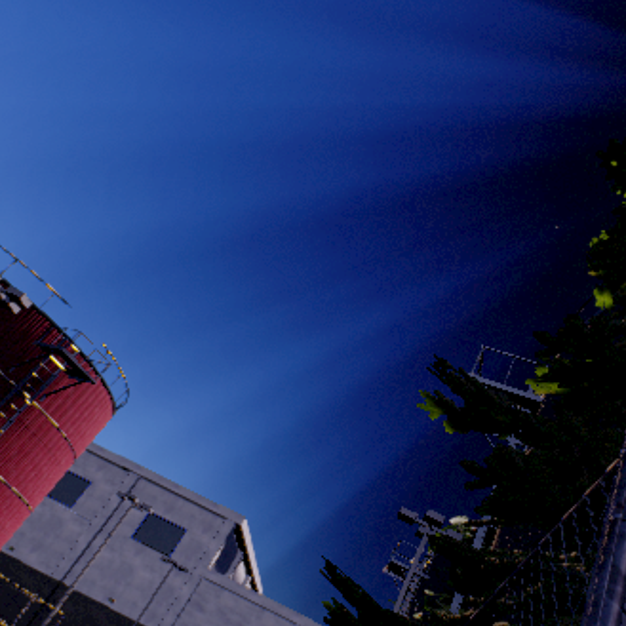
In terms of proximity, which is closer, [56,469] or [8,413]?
[8,413]

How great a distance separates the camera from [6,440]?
2986cm

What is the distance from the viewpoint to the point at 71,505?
5921 centimetres

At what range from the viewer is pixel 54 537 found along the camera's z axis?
57461 millimetres

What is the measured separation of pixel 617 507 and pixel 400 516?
71.4 feet

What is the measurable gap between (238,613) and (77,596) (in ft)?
43.2

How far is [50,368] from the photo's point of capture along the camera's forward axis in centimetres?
3095

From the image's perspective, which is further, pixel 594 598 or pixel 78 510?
pixel 78 510

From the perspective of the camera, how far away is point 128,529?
5764cm

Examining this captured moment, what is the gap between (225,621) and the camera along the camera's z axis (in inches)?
2084

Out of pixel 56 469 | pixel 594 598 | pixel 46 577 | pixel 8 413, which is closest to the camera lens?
pixel 594 598

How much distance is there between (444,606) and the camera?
68.3 ft

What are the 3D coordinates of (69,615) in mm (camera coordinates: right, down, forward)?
(-18809, 24538, 53759)

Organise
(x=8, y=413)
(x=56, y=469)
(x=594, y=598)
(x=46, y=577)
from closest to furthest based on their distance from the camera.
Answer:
(x=594, y=598), (x=8, y=413), (x=56, y=469), (x=46, y=577)

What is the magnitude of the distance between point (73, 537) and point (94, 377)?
30.6m

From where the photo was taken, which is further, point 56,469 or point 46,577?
point 46,577

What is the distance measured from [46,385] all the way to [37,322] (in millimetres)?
2880

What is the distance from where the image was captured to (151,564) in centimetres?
5587

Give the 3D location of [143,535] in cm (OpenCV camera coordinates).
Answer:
(-1410, 1972, 5745)

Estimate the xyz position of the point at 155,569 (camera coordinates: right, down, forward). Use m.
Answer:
(-12.73, 22.08, 55.57)

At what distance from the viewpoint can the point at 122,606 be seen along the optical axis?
5401 cm

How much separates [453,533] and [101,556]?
43.9 meters

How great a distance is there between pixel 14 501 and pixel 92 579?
27.8 metres
